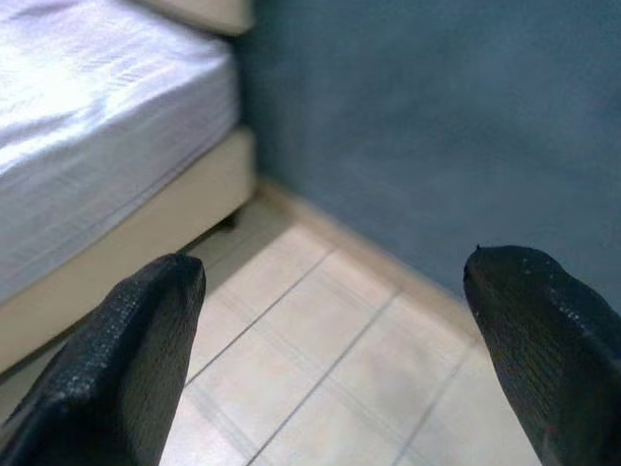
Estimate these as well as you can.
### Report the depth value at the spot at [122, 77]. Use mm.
659 millimeters

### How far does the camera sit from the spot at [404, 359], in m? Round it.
0.85 meters

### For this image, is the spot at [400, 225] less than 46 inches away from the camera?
yes

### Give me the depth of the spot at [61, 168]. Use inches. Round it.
23 inches

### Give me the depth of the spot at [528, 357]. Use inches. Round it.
3 inches

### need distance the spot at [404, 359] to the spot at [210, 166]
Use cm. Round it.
56 centimeters

